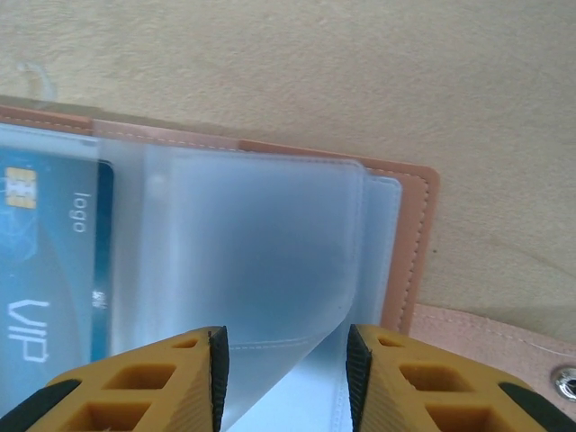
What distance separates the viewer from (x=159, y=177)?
99 millimetres

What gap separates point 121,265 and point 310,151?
0.065 m

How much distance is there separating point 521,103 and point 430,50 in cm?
3.0

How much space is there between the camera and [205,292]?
0.109 meters

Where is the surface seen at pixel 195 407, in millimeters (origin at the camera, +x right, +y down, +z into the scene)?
(-17, 37, 68)

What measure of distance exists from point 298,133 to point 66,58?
0.236ft

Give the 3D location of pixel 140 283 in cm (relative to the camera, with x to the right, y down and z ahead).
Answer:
(-4.4, 2.1, 10.7)

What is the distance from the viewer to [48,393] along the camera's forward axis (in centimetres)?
6.0

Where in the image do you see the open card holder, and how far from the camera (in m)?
(409, 252), 0.106 m

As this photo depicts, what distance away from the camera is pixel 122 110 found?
105mm

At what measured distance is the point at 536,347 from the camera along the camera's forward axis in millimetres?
110

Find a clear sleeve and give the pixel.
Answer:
[261,252]

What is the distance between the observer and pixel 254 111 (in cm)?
10.3

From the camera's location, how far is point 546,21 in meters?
0.095

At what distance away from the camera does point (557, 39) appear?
0.095 m

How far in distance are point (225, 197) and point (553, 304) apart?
104mm
